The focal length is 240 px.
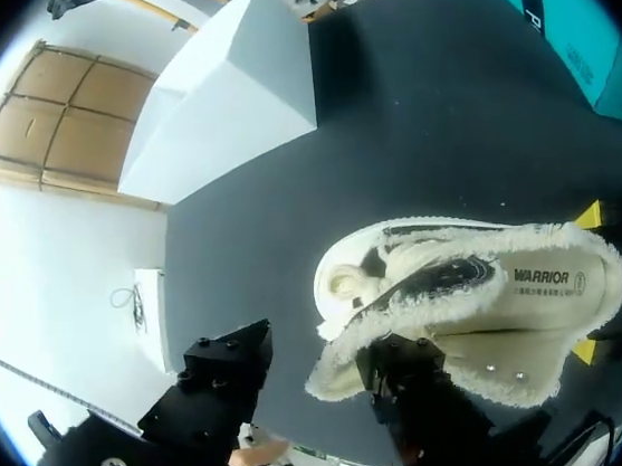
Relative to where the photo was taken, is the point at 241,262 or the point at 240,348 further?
the point at 241,262

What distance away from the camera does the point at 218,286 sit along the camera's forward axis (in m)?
0.326

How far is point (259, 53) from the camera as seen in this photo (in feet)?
0.599

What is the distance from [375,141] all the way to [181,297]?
41.9 cm

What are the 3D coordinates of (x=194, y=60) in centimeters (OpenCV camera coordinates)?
(-24.0, -35.9, 34.8)

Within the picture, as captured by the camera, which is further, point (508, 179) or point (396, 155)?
point (396, 155)

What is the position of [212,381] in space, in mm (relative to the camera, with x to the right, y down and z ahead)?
(-35, 52, 66)

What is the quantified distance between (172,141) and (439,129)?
0.297m

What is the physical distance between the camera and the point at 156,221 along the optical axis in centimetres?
112.0

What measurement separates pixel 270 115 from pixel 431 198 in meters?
0.179

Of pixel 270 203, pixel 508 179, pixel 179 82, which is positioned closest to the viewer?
pixel 508 179

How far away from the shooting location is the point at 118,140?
0.822m

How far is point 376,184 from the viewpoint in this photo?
0.214 metres

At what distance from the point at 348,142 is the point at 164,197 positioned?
1.212 ft

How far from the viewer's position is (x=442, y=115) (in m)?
0.183

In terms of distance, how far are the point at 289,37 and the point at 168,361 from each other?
109.7 cm

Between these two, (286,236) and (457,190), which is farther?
(286,236)

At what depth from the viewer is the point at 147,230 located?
1.073 metres

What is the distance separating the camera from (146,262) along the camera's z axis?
1.056m

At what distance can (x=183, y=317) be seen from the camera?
383mm

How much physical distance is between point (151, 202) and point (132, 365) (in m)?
0.911

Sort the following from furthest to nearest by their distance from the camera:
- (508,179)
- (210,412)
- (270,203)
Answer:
1. (270,203)
2. (508,179)
3. (210,412)

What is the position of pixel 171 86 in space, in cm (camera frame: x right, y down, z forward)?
(-32.9, -34.9, 40.6)
